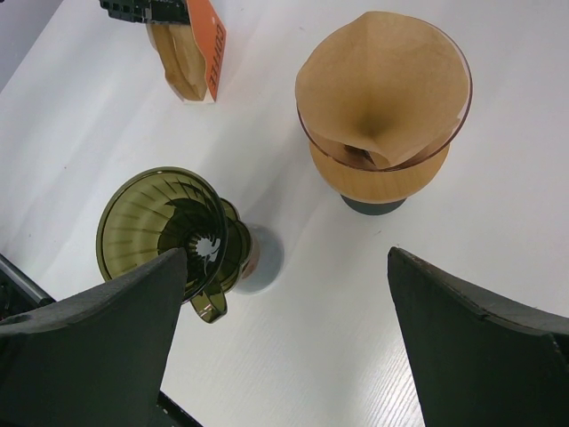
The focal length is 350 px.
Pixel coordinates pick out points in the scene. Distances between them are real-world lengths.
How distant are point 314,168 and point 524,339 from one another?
402 mm

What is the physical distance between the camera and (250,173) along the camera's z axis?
0.475 m

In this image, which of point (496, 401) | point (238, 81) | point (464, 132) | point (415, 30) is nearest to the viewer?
point (496, 401)

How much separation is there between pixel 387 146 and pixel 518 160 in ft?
0.871

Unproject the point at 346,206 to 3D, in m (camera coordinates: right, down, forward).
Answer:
(0.072, -0.011, 0.436)

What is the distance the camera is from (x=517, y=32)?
0.434 meters

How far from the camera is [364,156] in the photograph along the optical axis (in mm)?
223

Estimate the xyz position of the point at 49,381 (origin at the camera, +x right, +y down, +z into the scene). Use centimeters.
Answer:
(-4.5, 3.1, 6.5)

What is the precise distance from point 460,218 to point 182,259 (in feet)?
1.165

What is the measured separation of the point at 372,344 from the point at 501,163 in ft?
0.853

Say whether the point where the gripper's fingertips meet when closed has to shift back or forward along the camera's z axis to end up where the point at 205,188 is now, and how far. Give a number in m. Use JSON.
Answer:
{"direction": "forward", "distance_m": 0.105}

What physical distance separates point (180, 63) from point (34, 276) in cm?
38.5

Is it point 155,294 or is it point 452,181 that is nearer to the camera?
point 155,294

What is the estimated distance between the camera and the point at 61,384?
68 mm

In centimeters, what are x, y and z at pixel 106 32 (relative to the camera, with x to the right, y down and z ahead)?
(-31.3, -31.5, 59.1)

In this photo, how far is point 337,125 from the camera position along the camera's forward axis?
264 millimetres

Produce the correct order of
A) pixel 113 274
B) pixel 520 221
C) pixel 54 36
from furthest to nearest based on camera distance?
pixel 54 36 > pixel 520 221 > pixel 113 274

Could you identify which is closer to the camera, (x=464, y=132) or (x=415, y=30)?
(x=415, y=30)

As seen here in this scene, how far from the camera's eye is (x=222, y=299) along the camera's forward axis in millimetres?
264

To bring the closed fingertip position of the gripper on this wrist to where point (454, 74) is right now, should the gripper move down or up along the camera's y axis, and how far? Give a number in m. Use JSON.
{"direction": "up", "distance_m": 0.110}

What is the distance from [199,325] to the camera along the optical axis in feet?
1.467

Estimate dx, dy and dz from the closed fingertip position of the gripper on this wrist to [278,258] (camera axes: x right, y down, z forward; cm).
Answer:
(-1.1, 3.7, 29.2)

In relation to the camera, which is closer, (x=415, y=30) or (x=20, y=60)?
(x=415, y=30)

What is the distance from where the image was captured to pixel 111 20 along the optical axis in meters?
0.594

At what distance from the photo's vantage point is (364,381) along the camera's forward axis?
0.390m

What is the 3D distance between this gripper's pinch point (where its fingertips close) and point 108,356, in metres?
0.080

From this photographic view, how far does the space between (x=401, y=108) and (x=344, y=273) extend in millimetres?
213
